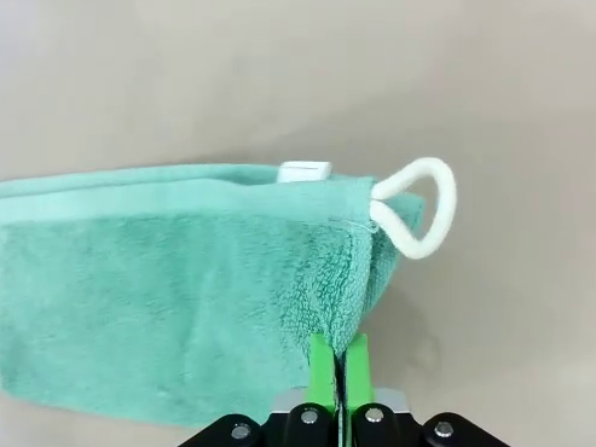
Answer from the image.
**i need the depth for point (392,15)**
Roughly 244 mm.

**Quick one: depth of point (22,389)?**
That's 303 mm.

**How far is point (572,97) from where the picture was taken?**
I'd estimate 234 mm.

